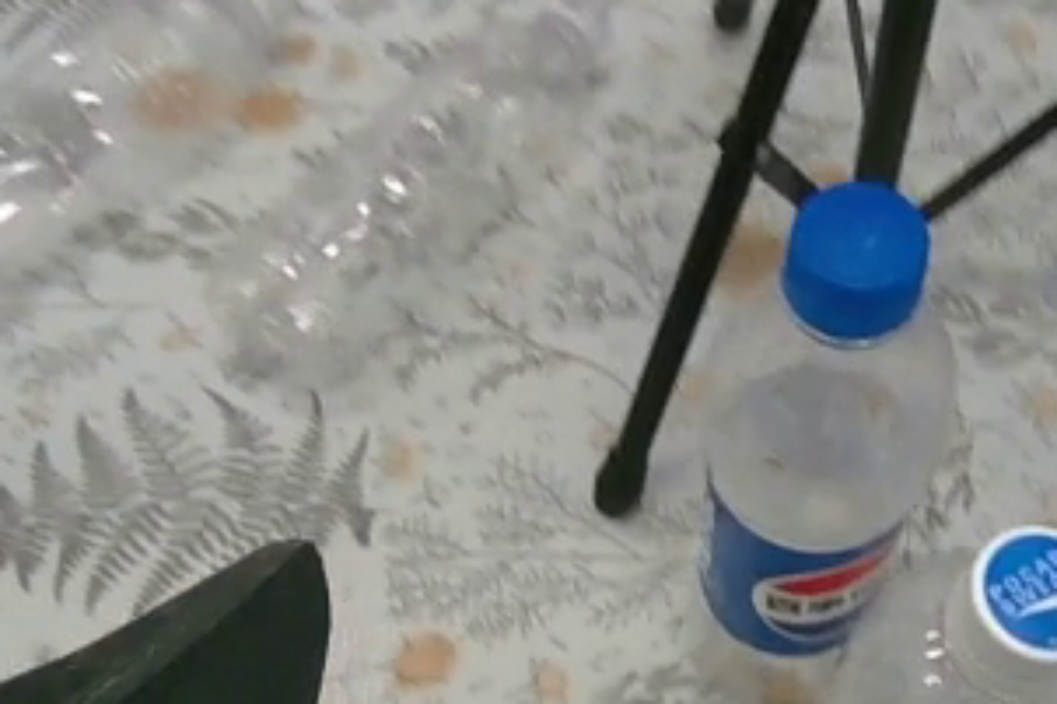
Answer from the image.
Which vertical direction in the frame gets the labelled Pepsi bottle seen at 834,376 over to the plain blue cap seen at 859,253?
up
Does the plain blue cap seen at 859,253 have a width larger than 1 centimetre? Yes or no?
yes
